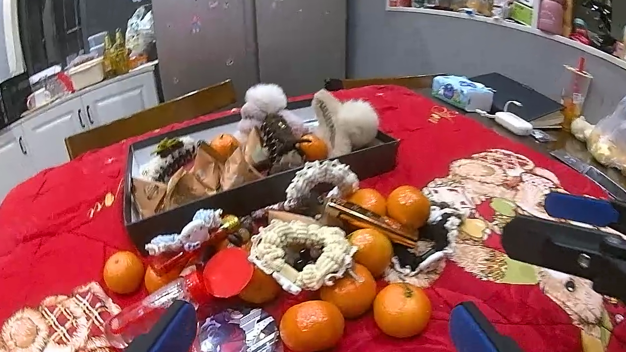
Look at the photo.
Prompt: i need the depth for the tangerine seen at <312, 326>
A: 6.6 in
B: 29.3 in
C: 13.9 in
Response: A

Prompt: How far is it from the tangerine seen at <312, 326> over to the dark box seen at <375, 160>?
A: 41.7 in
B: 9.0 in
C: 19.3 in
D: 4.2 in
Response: B

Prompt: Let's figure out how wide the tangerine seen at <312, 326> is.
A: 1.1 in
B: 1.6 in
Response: B

